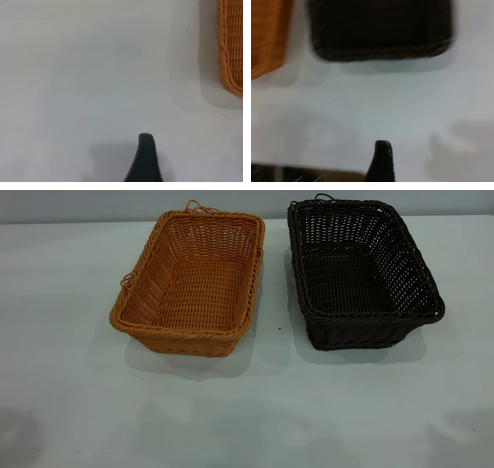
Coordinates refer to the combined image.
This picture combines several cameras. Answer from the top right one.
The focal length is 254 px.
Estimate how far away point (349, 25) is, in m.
0.45
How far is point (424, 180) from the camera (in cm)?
39.4
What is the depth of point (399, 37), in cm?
42.5
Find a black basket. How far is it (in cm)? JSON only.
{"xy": [381, 24], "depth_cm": 43.8}
